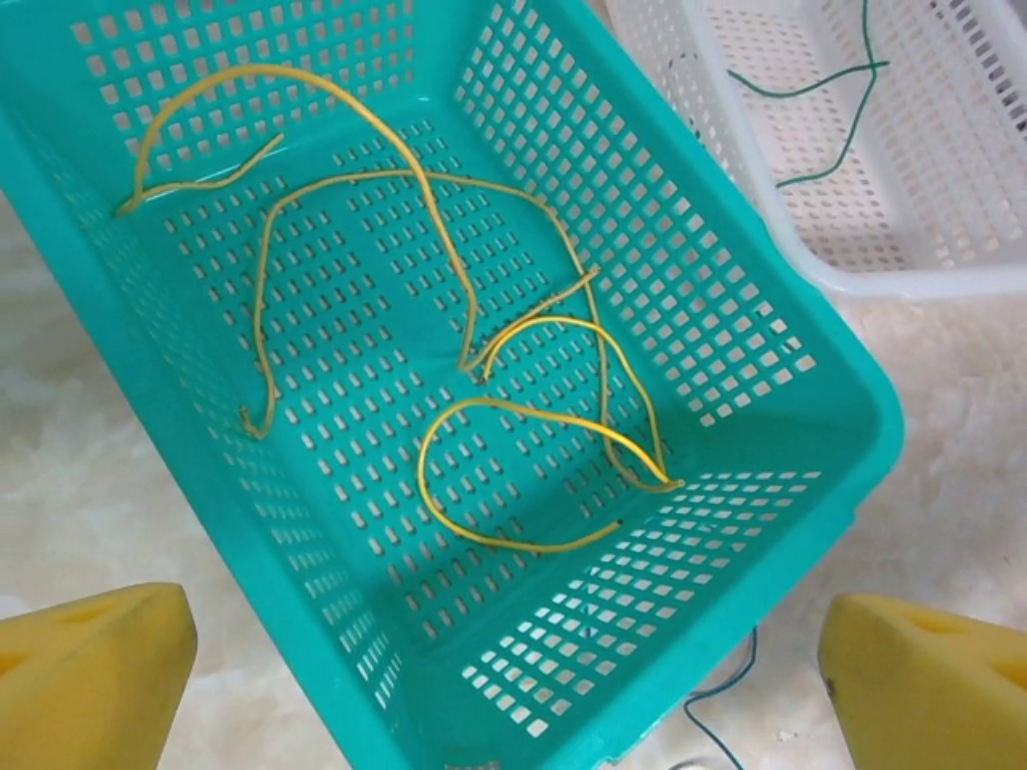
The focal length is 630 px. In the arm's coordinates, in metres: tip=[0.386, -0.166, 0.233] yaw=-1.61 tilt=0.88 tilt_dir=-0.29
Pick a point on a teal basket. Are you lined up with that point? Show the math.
Teal basket: pixel (787, 361)
Where the gripper would land if lowered vertically: (381, 639)
Error right in the image ≈ 0.176 m
Error up in the image ≈ 0.124 m
Image right, in the arm's axes = (cos(yaw), sin(yaw)) = (cos(-1.61), sin(-1.61)) = (-0.039, -0.999)
Image up, in the arm's axes = (-sin(yaw), cos(yaw)) = (0.999, -0.039)
Move = error right · image right + error up · image up = 0.176 · (-0.039, -0.999) + 0.124 · (0.999, -0.039) = (0.117, -0.181) m
Goal = tip + move = (0.386, -0.166) + (0.117, -0.181) = (0.503, -0.347) m
Distance to move = √(0.117² + (-0.181)²) = 0.216 m
Lined up (within 0.02 m)? 0.216 ≥ 0.02, so no
